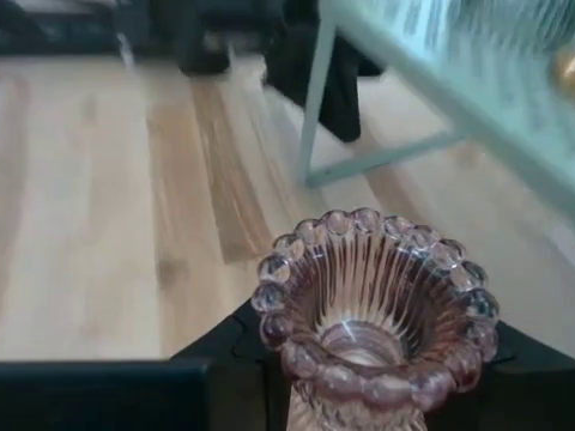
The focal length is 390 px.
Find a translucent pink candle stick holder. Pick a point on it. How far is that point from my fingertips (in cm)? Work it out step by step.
Where the fingertips would meet: at (351, 284), depth ≈ 10.9 cm
Translucent pink candle stick holder: at (371, 314), depth ≈ 9.4 cm
Ahead = object depth - fingertip depth = 9.4 - 10.9 = -1.5 cm
Right of the fingertips ≈ 0.3 cm
Down from the fingertips ≈ 0.5 cm
Distance = √(ahead² + right² + down²) = √((-1.5)² + 0.3² + 0.5²) = 1.6 cm
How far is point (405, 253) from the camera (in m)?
0.085
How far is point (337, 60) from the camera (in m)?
0.246
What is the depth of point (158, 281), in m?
0.245
